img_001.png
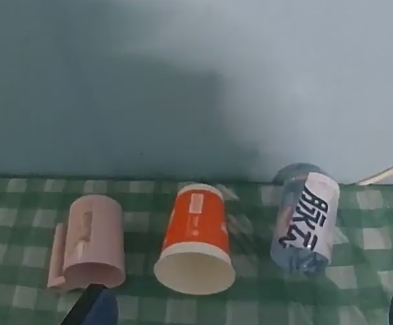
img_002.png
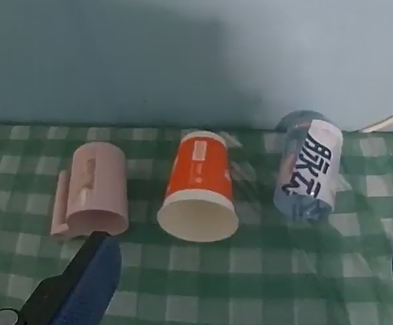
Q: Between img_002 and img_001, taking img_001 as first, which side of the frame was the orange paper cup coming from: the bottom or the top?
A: the bottom
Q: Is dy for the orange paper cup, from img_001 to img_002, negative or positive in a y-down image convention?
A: negative
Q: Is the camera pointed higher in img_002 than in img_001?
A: no
